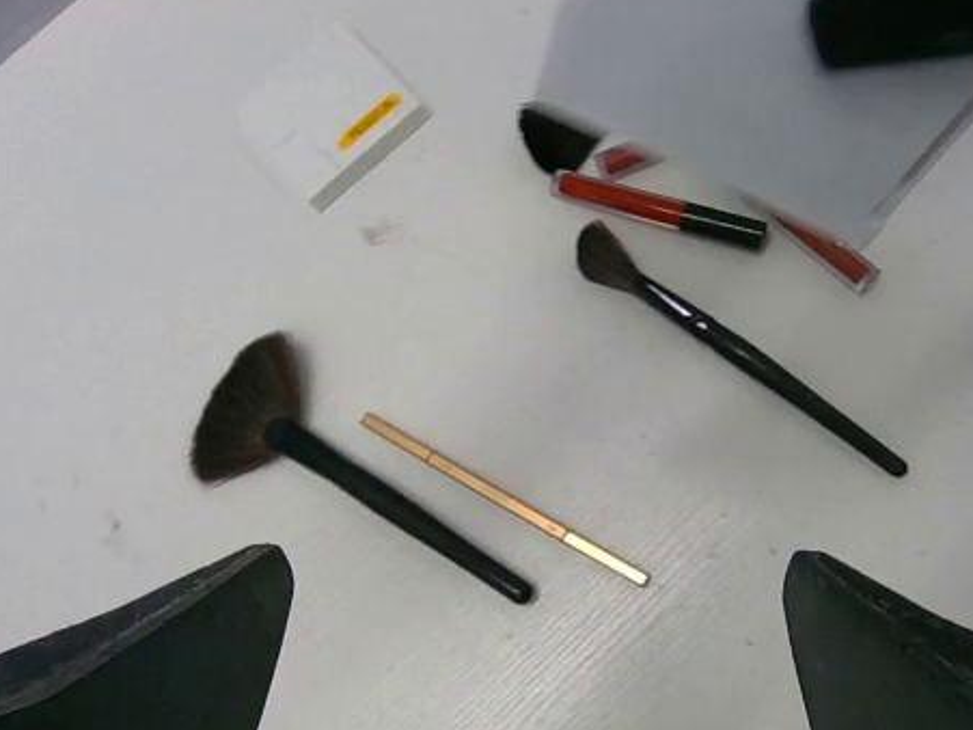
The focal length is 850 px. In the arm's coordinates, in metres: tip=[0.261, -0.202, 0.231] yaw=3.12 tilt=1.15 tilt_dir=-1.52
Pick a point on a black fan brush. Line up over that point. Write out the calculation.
Black fan brush: at (253, 417)
Where the gripper would land: (636, 643)
Gap right in the image ~ -0.177 m
Gap up in the image ~ 0.103 m
Image right, in the arm's axes = (cos(yaw), sin(yaw)) = (cos(3.12), sin(3.12)) = (-1.000, 0.022)
Image up, in the arm's axes = (-sin(yaw), cos(yaw)) = (-0.022, -1.000)
Move = gap right * image right + gap up * image up = -0.177 * (-1.000, 0.022) + 0.103 * (-0.022, -1.000) = (0.175, -0.107) m
New position = tip + move = (0.261, -0.202) + (0.175, -0.107) = (0.436, -0.309) m
Length of the move = sqrt(0.175**2 + (-0.107)**2) = 0.205 m
Lined up before moving (within 0.02 m)? 0.205 >= 0.02, so no
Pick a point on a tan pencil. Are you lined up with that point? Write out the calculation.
Tan pencil: at (372, 422)
Where the gripper would land: (636, 643)
Gap right in the image ~ -0.121 m
Gap up in the image ~ 0.100 m
Image right, in the arm's axes = (cos(yaw), sin(yaw)) = (cos(3.12), sin(3.12)) = (-1.000, 0.022)
Image up, in the arm's axes = (-sin(yaw), cos(yaw)) = (-0.022, -1.000)
Move = gap right * image right + gap up * image up = -0.121 * (-1.000, 0.022) + 0.100 * (-0.022, -1.000) = (0.119, -0.103) m
New position = tip + move = (0.261, -0.202) + (0.119, -0.103) = (0.380, -0.305) m
Length of the move = sqrt(0.119**2 + (-0.103)**2) = 0.157 m
Lined up (within 0.02 m)? 0.157 >= 0.02, so no
